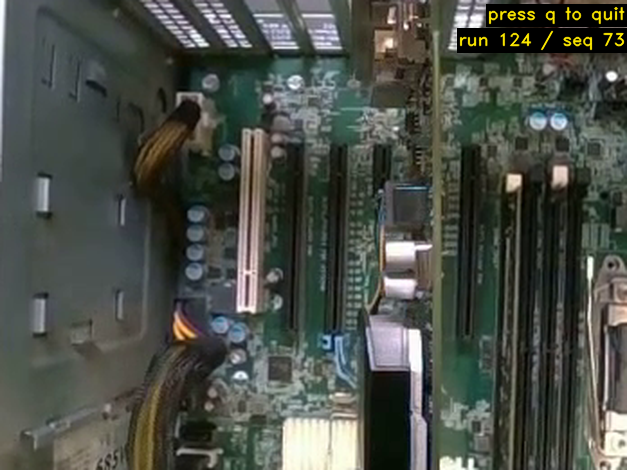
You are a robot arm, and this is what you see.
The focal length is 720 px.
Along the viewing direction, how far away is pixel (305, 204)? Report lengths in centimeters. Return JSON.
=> {"value_cm": 33.8}
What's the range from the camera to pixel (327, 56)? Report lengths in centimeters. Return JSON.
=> {"value_cm": 34.2}
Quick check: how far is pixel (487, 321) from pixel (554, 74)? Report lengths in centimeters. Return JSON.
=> {"value_cm": 11.8}
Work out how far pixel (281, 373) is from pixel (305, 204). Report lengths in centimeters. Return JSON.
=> {"value_cm": 8.1}
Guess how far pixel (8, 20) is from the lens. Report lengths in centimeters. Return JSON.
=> {"value_cm": 21.2}
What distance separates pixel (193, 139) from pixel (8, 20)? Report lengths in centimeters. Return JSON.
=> {"value_cm": 12.7}
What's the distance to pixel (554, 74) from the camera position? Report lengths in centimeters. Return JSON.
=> {"value_cm": 32.8}
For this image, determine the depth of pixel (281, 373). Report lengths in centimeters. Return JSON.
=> {"value_cm": 33.9}
